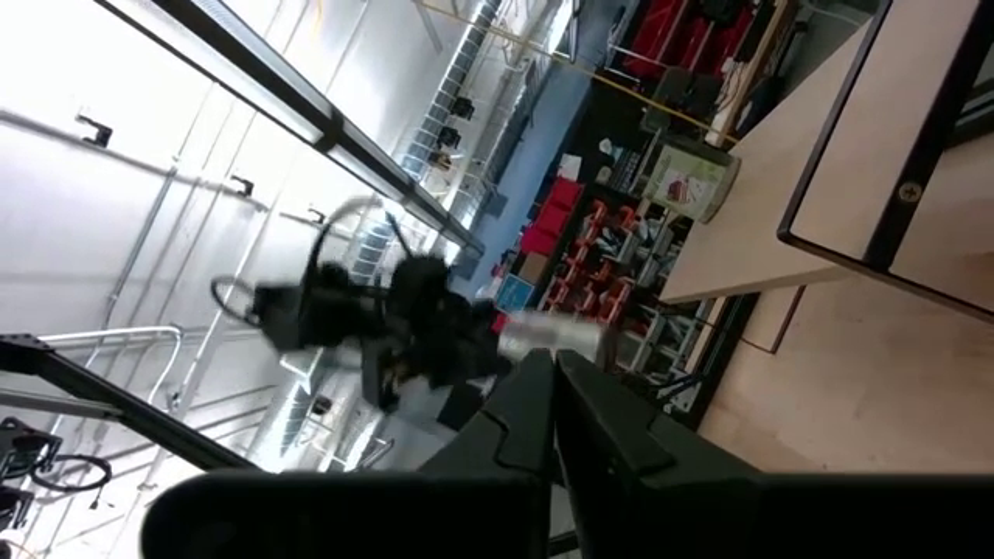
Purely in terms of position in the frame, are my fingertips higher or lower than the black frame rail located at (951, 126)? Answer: In the frame, the fingertips appear lower than the black frame rail located at (951, 126).
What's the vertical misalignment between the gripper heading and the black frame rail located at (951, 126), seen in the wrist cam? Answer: That's 4.4 cm up, gripper frame.
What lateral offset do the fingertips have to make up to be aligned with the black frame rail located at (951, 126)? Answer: About 18.0 cm right.
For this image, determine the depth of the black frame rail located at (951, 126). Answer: 21.0 cm, roughly.
